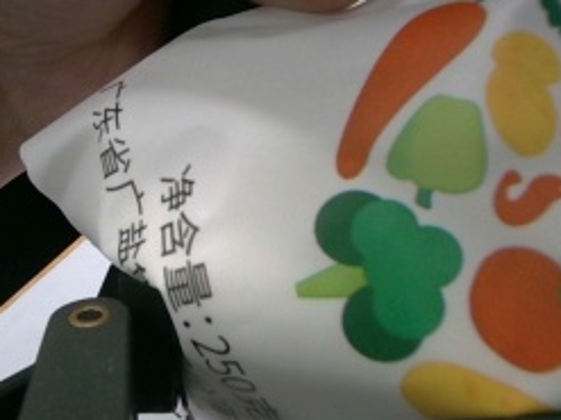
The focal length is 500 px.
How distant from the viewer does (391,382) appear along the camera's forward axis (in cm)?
6.4

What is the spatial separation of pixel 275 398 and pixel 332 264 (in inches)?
0.88

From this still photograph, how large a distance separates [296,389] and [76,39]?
0.077 m

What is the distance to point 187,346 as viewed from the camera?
7.1cm

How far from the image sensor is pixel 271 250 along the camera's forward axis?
67mm

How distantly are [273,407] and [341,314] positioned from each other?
2.0 cm

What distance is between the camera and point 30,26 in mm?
93

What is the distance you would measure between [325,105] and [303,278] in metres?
0.023

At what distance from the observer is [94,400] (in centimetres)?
5.8

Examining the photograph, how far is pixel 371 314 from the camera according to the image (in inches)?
2.53

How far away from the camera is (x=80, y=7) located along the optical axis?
92mm

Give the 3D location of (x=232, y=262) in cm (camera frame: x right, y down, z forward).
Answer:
(-0.7, 0.7, 6.8)

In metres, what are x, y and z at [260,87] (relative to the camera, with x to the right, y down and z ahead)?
(-0.003, -0.018, 0.072)

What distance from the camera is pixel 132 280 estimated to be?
8.0 centimetres

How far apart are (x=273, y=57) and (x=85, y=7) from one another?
0.045m

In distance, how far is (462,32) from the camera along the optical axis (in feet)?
0.210

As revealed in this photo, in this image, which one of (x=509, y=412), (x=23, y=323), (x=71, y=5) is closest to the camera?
(x=509, y=412)

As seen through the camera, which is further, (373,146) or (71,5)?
(71,5)

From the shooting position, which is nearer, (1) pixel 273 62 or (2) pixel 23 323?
(1) pixel 273 62

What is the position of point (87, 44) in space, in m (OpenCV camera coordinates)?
(-0.041, -0.036, 0.101)

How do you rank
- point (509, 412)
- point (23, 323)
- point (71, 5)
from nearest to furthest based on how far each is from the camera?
point (509, 412), point (71, 5), point (23, 323)

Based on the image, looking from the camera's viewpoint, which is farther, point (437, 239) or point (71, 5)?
point (71, 5)

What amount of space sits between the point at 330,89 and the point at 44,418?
0.181 ft
